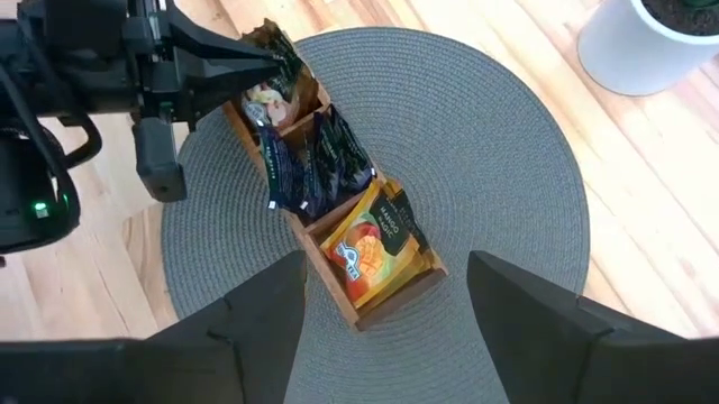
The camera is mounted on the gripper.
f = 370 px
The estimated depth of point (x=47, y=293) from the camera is 0.325 metres.
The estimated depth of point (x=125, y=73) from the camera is 0.215 metres.
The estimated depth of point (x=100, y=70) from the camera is 0.212 metres.
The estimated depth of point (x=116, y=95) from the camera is 0.221 metres.
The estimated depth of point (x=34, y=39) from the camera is 0.199 metres.
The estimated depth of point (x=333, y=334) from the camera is 0.299 metres.
